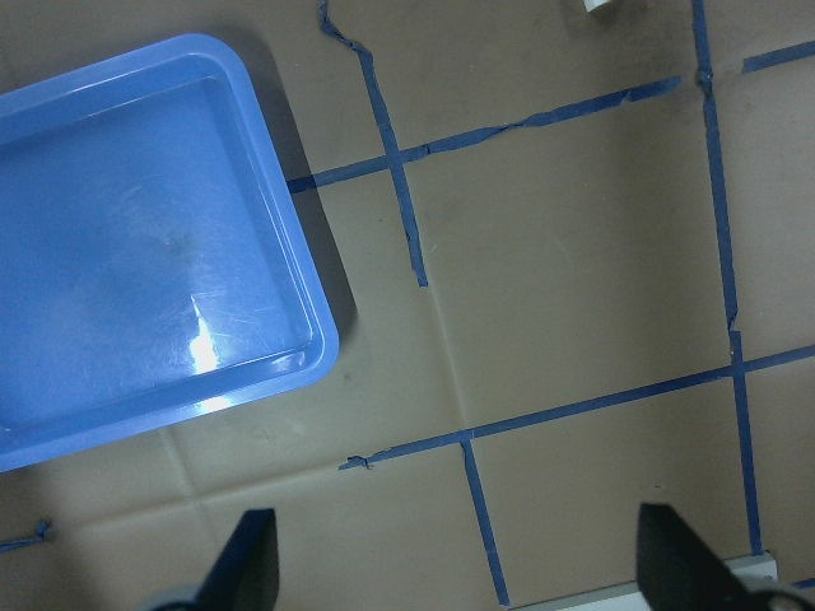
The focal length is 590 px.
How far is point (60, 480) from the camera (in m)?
0.52
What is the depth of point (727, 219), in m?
0.46
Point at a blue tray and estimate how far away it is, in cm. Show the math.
Pixel: (162, 299)
Opposite edges: (73, 71), (174, 422)
Apparent size = √((174 - 73)² + (422 - 71)²) = 365 px
True size ≈ 26.5 cm
Depth = focal length × true size / apparent size = 590 × 26.5 / 365 = 42.8 cm
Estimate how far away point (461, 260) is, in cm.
47.0
